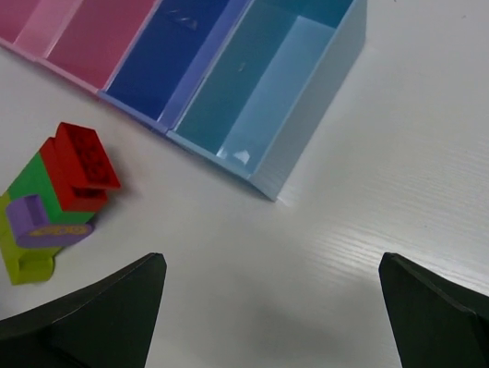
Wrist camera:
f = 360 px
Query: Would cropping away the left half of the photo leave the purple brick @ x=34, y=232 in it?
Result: no
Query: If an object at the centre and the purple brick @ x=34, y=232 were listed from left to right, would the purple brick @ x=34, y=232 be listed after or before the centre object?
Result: before
